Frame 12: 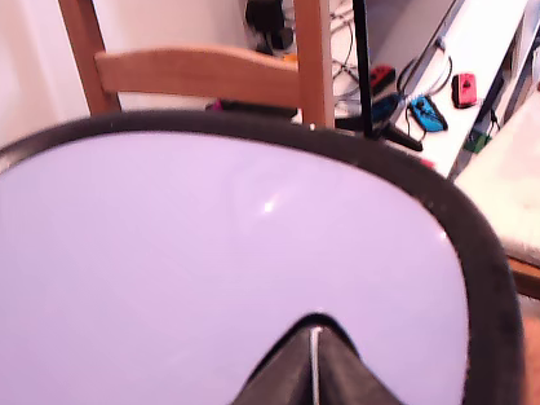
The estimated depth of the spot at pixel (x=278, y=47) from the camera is 102.2 centimeters.
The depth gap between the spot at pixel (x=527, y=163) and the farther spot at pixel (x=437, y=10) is 38.7 centimeters.
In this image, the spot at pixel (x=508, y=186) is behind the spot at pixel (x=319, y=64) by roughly 23.7 centimeters.
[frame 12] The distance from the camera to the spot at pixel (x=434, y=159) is 87.9 centimeters.
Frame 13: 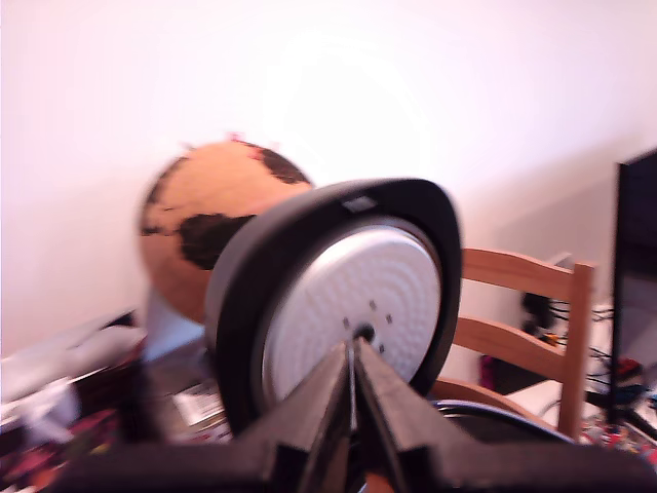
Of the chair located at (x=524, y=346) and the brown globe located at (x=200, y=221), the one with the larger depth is the chair.
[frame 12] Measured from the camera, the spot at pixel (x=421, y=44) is 109.1 centimeters away.
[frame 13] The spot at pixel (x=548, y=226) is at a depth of 113.3 centimeters.
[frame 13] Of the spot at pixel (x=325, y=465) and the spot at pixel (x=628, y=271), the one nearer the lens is the spot at pixel (x=325, y=465).
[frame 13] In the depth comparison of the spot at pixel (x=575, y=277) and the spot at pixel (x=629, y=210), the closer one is the spot at pixel (x=575, y=277).
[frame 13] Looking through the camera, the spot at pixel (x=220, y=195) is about 51.4 centimeters away.
